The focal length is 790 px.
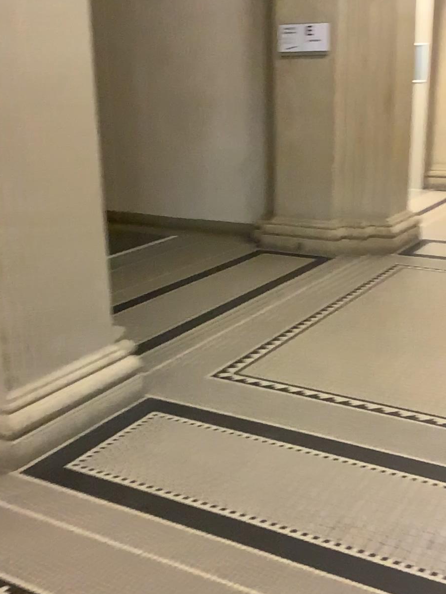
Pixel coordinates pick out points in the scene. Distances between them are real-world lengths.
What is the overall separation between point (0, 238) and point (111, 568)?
1343 millimetres

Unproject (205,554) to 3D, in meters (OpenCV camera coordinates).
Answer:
(-0.06, 0.82, 2.54)

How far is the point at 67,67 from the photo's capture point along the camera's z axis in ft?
10.4

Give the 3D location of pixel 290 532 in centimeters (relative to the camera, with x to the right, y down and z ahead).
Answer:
(23, 79, 265)

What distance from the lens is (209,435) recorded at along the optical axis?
11.1 ft

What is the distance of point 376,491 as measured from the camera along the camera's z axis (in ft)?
9.50

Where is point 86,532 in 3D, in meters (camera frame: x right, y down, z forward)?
(-0.46, 0.79, 2.67)

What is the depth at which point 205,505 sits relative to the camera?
282 cm

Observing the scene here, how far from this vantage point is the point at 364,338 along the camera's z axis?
445cm

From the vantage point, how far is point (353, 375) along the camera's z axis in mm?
3948

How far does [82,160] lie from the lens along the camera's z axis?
10.9 ft

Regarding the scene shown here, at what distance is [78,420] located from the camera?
3.41 metres

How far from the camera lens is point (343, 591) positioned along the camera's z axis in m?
2.34
